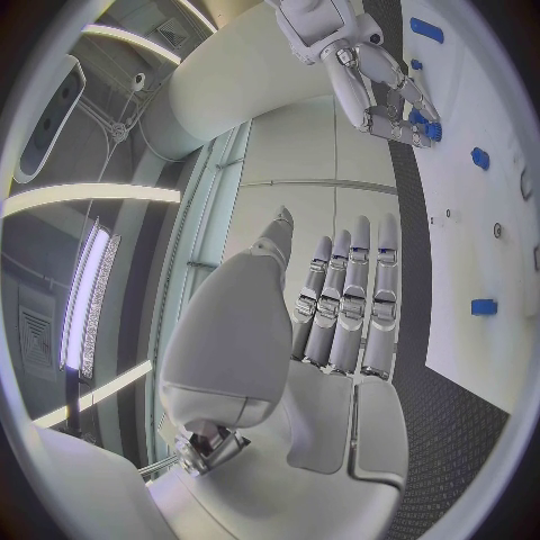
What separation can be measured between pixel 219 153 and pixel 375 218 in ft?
7.776

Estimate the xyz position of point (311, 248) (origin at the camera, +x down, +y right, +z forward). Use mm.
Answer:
(-126, 248, 983)

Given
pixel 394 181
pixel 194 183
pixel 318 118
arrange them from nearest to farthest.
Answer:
pixel 394 181 → pixel 318 118 → pixel 194 183

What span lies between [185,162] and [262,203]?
4.697 feet

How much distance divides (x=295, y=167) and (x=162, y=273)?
168.9cm

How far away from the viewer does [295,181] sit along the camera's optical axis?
1.101 meters

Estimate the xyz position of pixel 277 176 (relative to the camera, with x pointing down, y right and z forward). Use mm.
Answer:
(-640, 34, 1181)

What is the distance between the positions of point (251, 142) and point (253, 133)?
0.366 ft

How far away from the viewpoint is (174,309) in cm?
183.1

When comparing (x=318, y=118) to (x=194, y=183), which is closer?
(x=318, y=118)

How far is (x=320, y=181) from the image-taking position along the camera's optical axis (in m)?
1.020

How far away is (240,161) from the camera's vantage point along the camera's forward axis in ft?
6.368

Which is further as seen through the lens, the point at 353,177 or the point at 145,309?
the point at 145,309

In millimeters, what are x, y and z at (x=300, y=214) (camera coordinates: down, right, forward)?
(-330, 197, 1052)

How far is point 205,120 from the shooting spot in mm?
1134

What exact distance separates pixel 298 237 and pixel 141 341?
6.682 feet

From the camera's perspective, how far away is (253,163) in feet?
4.309

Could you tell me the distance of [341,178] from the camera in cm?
95.6

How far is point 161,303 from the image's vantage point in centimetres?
160.6

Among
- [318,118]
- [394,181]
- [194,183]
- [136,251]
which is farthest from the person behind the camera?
[194,183]

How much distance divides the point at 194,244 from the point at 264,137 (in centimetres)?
150.3

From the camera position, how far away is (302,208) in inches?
41.43

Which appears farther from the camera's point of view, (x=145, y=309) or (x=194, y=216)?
(x=194, y=216)
